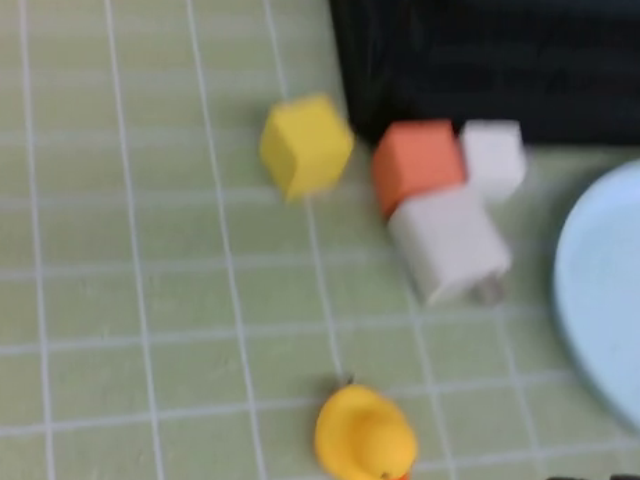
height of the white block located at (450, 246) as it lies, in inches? About 1.1 in
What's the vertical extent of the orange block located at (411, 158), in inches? About 1.4 in
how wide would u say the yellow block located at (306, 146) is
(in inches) About 1.9 in
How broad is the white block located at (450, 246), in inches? About 1.9 in
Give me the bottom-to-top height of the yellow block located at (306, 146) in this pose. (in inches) About 1.4 in
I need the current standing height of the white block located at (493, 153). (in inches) About 1.1 in
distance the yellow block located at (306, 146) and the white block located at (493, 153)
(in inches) About 4.4 in
